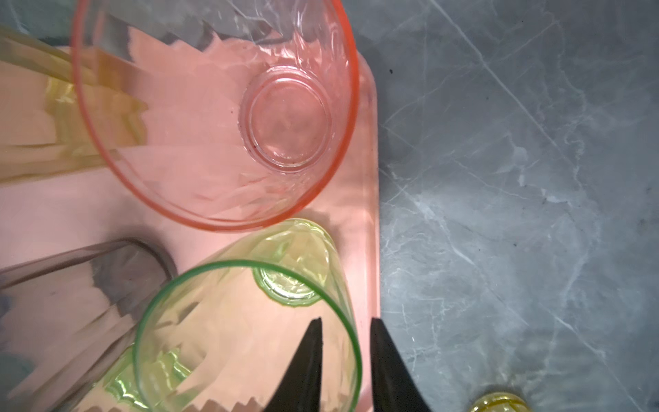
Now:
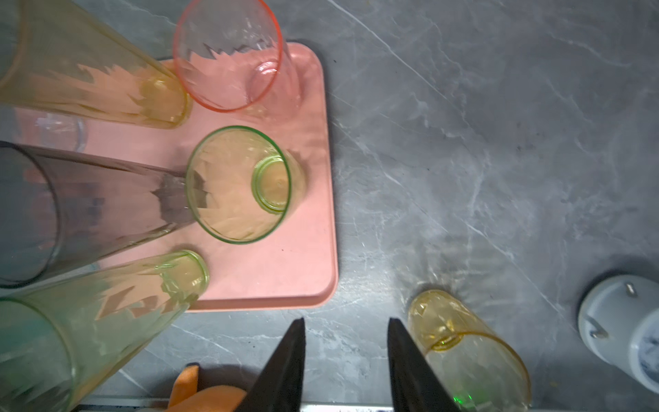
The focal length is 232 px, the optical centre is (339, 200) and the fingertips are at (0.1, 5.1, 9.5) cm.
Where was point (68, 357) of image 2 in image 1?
out of view
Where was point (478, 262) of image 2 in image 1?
[561, 361]
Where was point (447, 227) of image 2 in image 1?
[528, 319]
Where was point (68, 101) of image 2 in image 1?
out of view
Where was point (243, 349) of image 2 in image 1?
out of view
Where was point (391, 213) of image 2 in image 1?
[456, 300]
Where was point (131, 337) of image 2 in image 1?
out of view
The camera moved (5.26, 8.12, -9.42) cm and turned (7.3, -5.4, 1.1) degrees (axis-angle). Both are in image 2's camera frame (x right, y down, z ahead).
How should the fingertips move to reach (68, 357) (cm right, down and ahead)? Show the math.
Same point in image 1: out of view, so can't triangulate
Depth by eye ≈ 14.0 cm
Right of the camera ≈ -16.4 cm
Down from the camera ≈ 8.8 cm
From the fingertips = (right, down, depth) - fingertips = (-16.4, 8.8, 14.0) - (0.1, 5.1, 9.5) = (-16.5, 3.7, 4.5) cm
If I closed now, would that point be between the fingertips? no
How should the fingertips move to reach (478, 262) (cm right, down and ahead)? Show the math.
Same point in image 1: (561, 361)
Lens distortion: small
Without the rotation = (561, 361) rotated by (-7.3, 5.4, -1.1) degrees = (642, 426)
Shift in x = 642 - 478 = 164 px
Pixels from centre = 642 - 339 = 303 px
Depth = (focal length · move right - pixels from centre · move ahead) / shift = (232 · 5.26 - 303 · (-9.42)) / 164 = (1220.32 - (-2854.26)) / 164 = 4074.58 / 164 = 24.8 cm
Right of the camera ≈ 14.9 cm
Down from the camera ≈ 6.2 cm
From the fingertips = (right, down, depth) - fingertips = (14.9, 6.2, 24.8) - (0.1, 5.1, 9.5) = (14.8, 1.1, 15.3) cm
If I closed now, would that point be between the fingertips? no
